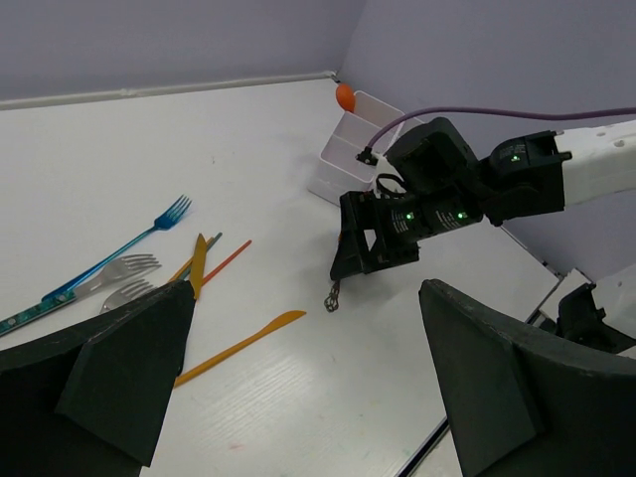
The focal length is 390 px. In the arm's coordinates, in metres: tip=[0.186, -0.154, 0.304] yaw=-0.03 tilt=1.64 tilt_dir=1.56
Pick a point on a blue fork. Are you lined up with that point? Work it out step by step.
Blue fork: pixel (166, 221)
Going straight down, the gripper lands at: (212, 471)
Gap right in the picture ~ -0.114 m
Gap up in the picture ~ 0.289 m
Picture right, in the arm's axes = (cos(yaw), sin(yaw)) = (cos(-0.03), sin(-0.03)) = (1.000, -0.030)
Picture up, in the arm's axes = (-sin(yaw), cos(yaw)) = (0.030, 1.000)
Move = gap right * picture right + gap up * picture up = -0.114 * (1.000, -0.030) + 0.289 * (0.030, 1.000) = (-0.105, 0.292) m
New position = tip + move = (0.186, -0.154) + (-0.105, 0.292) = (0.081, 0.138) m
Distance to move = sqrt((-0.105)**2 + 0.292**2) = 0.310 m
Lined up (within 0.02 m)? 0.310 >= 0.02, so no
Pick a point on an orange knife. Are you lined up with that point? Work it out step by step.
Orange knife: pixel (197, 270)
Going straight down, the gripper lands at: (212, 471)
Gap right in the picture ~ -0.059 m
Gap up in the picture ~ 0.217 m
Picture right, in the arm's axes = (cos(yaw), sin(yaw)) = (cos(-0.03), sin(-0.03)) = (1.000, -0.030)
Picture up, in the arm's axes = (-sin(yaw), cos(yaw)) = (0.030, 1.000)
Move = gap right * picture right + gap up * picture up = -0.059 * (1.000, -0.030) + 0.217 * (0.030, 1.000) = (-0.052, 0.219) m
New position = tip + move = (0.186, -0.154) + (-0.052, 0.219) = (0.134, 0.065) m
Distance to move = sqrt((-0.052)**2 + 0.219**2) = 0.225 m
Lined up (within 0.02 m)? 0.225 >= 0.02, so no
